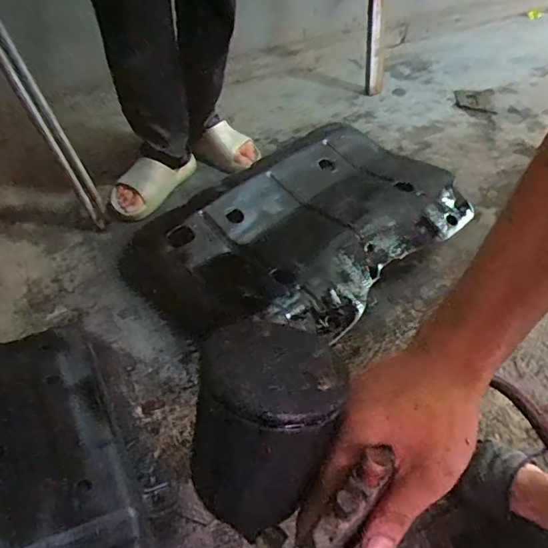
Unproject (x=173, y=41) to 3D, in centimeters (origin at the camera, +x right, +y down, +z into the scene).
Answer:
(-22.5, -51.7, 113.7)

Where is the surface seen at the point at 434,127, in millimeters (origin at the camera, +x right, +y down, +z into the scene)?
(460, -420, 1466)

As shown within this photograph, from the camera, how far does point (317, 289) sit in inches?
37.22

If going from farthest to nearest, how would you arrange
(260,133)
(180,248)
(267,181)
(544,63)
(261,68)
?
1. (544,63)
2. (261,68)
3. (260,133)
4. (267,181)
5. (180,248)

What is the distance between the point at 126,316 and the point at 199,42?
26.87 inches

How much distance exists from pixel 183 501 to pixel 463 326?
0.579 meters

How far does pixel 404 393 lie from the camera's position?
0.972ft

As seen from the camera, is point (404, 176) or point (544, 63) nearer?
point (404, 176)

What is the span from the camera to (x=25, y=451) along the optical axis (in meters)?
0.678

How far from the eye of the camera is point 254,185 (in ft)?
3.656

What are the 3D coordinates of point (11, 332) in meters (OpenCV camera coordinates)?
(-0.503, 0.112, 0.979)

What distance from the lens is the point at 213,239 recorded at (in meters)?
0.999

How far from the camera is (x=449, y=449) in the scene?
283 millimetres

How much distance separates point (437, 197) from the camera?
3.674 feet

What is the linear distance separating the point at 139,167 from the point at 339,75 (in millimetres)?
880

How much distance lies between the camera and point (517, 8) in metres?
2.091

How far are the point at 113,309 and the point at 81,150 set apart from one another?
515mm

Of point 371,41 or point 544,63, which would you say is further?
point 544,63

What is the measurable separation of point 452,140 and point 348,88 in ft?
1.298

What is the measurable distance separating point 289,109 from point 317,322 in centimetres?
81.8

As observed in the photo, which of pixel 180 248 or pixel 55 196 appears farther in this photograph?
pixel 55 196

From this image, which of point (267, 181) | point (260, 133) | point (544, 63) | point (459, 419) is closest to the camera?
point (459, 419)

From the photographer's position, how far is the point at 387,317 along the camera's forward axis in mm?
1011
